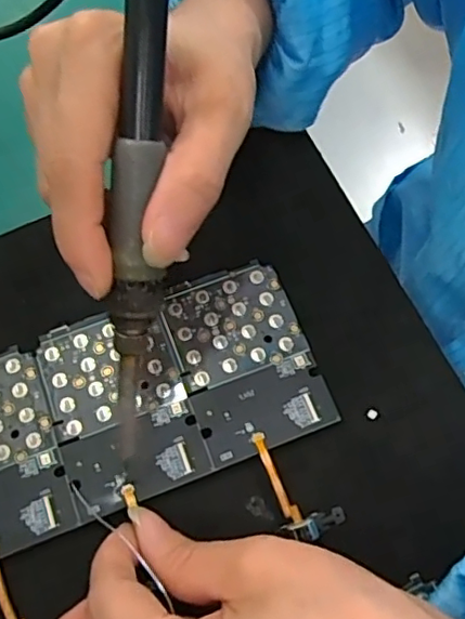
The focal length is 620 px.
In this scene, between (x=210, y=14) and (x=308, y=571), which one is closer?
(x=308, y=571)

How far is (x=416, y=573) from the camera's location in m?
0.241

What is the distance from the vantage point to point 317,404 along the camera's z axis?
26.0 cm

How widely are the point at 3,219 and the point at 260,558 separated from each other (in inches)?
7.75

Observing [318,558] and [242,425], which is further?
[242,425]

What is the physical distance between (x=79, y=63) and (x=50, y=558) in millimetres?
182

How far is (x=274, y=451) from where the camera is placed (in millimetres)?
255

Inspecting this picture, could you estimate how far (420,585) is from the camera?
238 mm

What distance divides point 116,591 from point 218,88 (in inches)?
6.45

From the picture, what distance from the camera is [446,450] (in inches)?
10.21

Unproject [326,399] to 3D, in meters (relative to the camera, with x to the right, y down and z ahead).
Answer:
(0.040, 0.038, 0.261)

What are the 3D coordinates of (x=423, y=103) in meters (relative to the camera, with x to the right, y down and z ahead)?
(0.355, -0.385, 1.136)

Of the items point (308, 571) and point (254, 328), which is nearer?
point (308, 571)

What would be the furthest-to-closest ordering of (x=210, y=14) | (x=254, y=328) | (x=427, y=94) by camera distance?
(x=427, y=94), (x=254, y=328), (x=210, y=14)

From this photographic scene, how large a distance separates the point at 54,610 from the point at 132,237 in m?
0.146

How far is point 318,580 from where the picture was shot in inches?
7.55

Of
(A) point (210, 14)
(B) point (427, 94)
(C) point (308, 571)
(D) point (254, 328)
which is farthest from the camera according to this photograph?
(B) point (427, 94)

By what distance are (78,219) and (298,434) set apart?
0.127 metres

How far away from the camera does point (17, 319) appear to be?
0.272 meters

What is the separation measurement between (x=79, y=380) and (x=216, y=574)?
10.0 cm

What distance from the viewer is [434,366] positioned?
271 mm

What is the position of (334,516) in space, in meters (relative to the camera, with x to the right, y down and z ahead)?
(0.041, 0.083, 0.249)

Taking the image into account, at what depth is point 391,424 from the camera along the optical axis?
0.262 m
